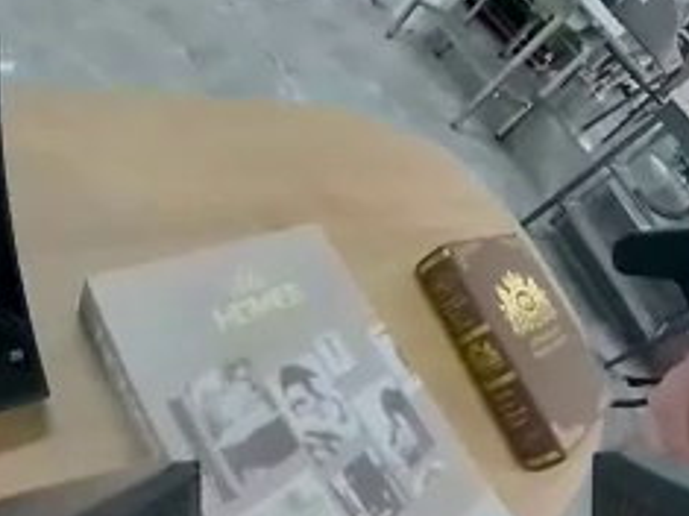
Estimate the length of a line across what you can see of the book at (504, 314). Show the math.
Actual span ≈ 21.2 cm
Endpoints: (465, 242), (575, 443)
Span in the image = √((575 − 465)² + (443 − 242)²) = 229 px
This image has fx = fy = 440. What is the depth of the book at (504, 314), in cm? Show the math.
Depth = focal length × actual span ÷ span in the image = 440 × 21.2 ÷ 229 = 40.7 cm
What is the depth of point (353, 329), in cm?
29.4
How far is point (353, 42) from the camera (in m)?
1.78
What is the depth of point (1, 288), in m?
0.17
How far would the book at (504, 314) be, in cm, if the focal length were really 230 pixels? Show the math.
Depth = focal length × actual span ÷ span in the image = 230 × 21.2 ÷ 229 = 21.3 cm
